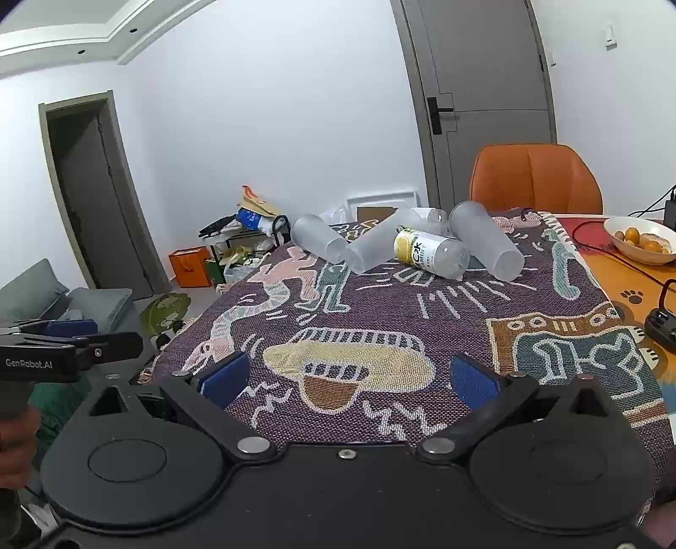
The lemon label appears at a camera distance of 20 inches.
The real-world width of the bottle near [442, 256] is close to 2 inches.
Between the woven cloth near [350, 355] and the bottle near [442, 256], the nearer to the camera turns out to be the woven cloth.
